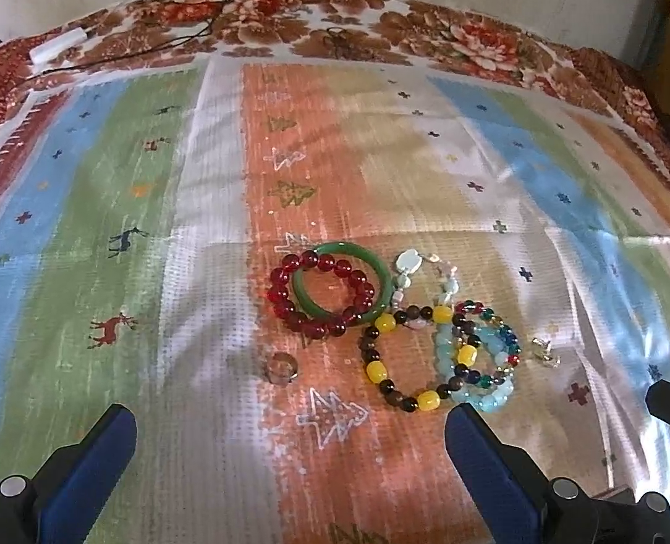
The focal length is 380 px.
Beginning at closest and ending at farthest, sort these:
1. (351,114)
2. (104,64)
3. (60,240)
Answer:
(60,240)
(351,114)
(104,64)

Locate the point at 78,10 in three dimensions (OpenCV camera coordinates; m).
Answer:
(-0.614, -0.696, 0.627)

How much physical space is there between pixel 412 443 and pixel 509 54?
906mm

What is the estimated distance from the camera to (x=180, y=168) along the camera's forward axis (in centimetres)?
34.7

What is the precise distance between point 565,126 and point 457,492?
0.690m

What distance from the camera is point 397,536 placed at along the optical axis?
16.8 cm

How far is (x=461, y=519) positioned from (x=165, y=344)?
212 millimetres

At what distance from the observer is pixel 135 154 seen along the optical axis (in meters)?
0.356

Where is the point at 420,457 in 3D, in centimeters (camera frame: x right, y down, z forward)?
(5.2, 10.6, 19.8)

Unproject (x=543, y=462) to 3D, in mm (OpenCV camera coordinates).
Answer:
(143, 121, 201)

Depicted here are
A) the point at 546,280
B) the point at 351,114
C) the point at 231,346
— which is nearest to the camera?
the point at 231,346

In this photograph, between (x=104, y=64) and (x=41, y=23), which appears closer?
(x=104, y=64)

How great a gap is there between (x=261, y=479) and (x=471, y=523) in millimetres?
125

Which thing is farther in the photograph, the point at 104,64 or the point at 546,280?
the point at 104,64

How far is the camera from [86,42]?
1.931 feet

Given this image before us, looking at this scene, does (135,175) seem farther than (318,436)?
Yes

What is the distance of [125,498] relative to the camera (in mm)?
153

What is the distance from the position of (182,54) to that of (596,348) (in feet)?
2.412

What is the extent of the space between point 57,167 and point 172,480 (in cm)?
36.9

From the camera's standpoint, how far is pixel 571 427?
217 millimetres

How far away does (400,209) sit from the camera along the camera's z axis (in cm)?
34.0

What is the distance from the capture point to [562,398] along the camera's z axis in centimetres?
23.3

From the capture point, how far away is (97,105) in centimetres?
43.4
